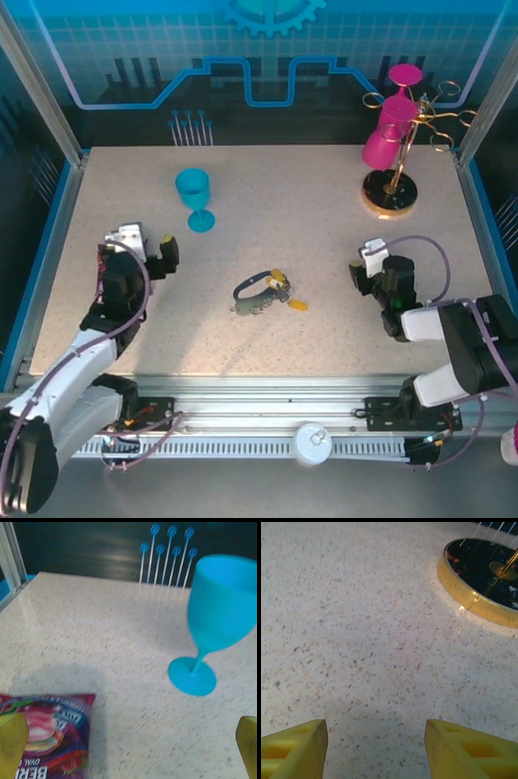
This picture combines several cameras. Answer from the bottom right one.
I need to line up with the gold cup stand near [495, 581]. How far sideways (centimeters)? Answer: 14.0 centimeters to the right.
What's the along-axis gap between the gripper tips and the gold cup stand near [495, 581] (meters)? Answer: 0.185 meters.
